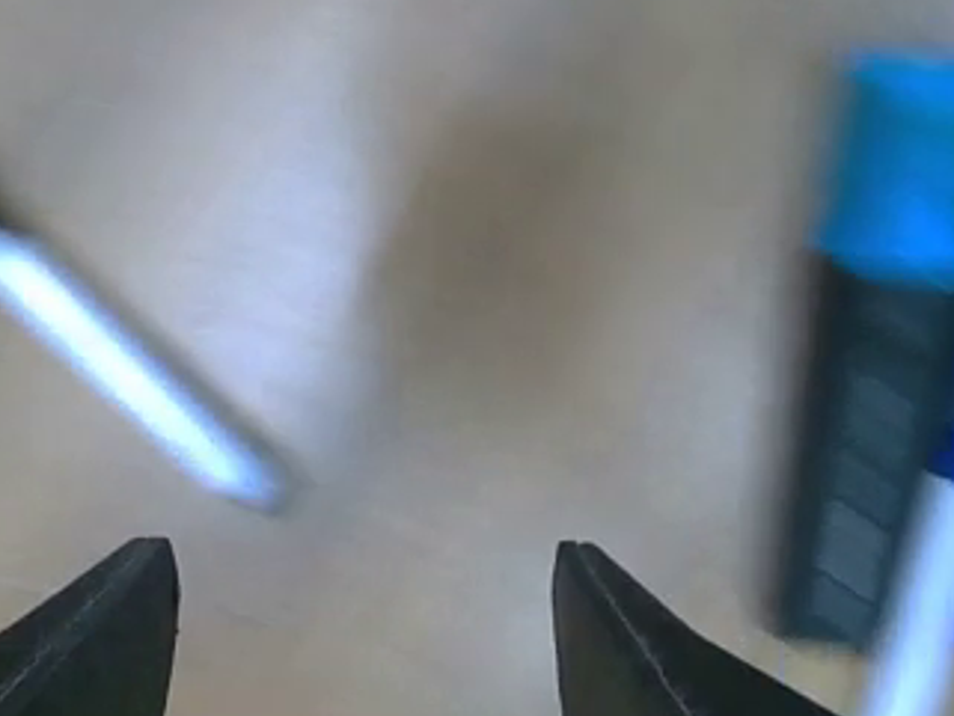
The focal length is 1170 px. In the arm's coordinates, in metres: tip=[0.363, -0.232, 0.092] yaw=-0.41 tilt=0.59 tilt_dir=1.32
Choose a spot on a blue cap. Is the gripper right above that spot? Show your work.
Blue cap: at (928, 120)
Spot straight below the gripper: (421, 405)
Gap right in the picture ~ 0.081 m
Gap up in the picture ~ 0.053 m
Picture right, in the arm's axes = (cos(yaw), sin(yaw)) = (cos(-0.41), sin(-0.41)) = (0.917, -0.399)
Picture up, in the arm's axes = (-sin(yaw), cos(yaw)) = (0.399, 0.917)
Move = gap right * picture right + gap up * picture up = 0.081 * (0.917, -0.399) + 0.053 * (0.399, 0.917) = (0.095, 0.016) m
Target = tip + move = (0.363, -0.232) + (0.095, 0.016) = (0.458, -0.216) m
Distance to move = sqrt(0.095**2 + 0.016**2) = 0.096 m
Lined up (within 0.02 m)? 0.096 >= 0.02, so no
